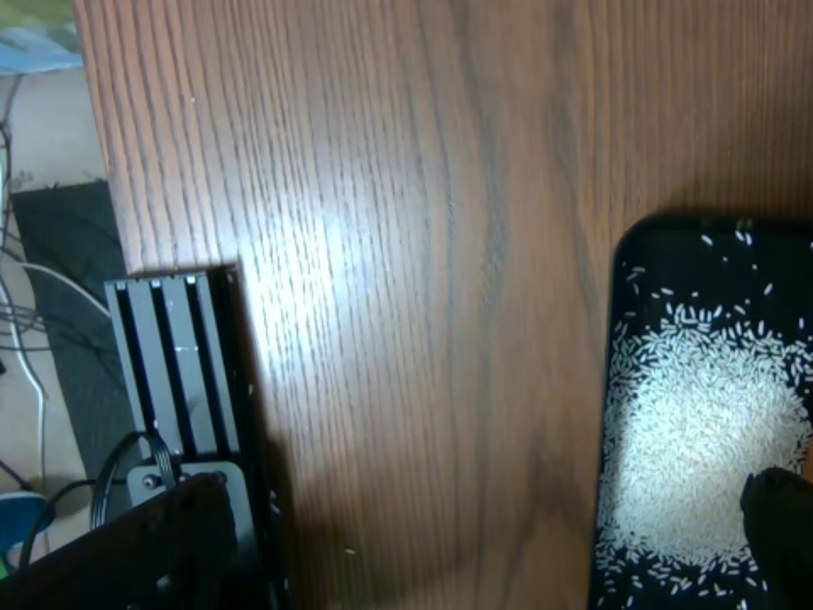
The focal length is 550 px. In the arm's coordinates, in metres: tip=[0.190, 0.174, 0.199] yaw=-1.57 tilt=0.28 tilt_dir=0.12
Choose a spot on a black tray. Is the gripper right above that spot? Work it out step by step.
Black tray: pixel (649, 270)
Spot straight below the gripper: (494, 297)
Offset right in the image ≈ 0.083 m
Offset up in the image ≈ 0.018 m
Image right, in the arm's axes = (cos(yaw), sin(yaw)) = (cos(-1.57), sin(-1.57)) = (0.001, -1.000)
Image up, in the arm's axes = (-sin(yaw), cos(yaw)) = (1.000, 0.001)
Move = offset right × image right + offset up × image up = 0.083 × (0.001, -1.000) + 0.018 × (1.000, 0.001) = (0.018, -0.083) m
New position = tip + move = (0.190, 0.174) + (0.018, -0.083) = (0.208, 0.091) m
Distance to move = √(0.018² + (-0.083)²) = 0.085 m
Lined up (within 0.02 m)? 0.085 ≥ 0.02, so no
